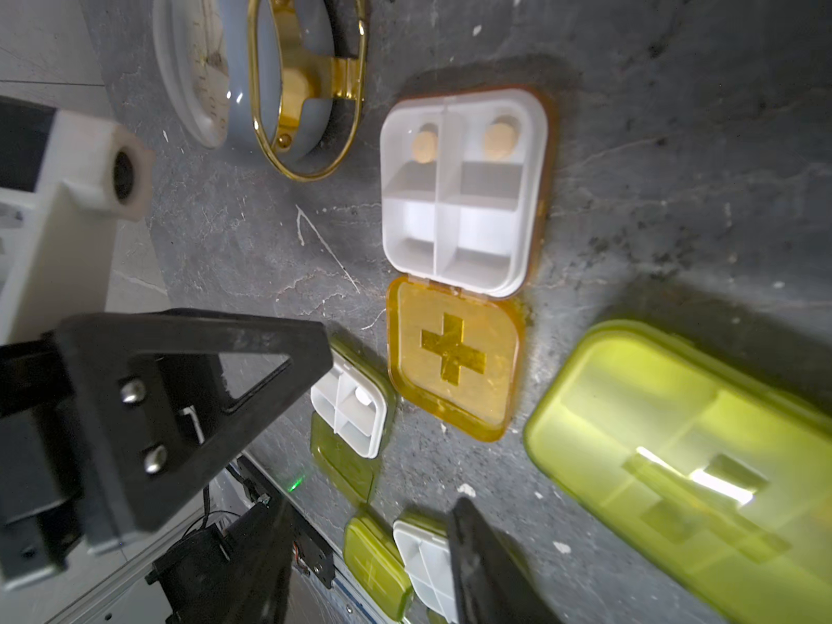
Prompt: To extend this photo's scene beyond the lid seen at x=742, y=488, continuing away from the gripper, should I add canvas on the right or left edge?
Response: right

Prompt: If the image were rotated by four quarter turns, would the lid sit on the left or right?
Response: right

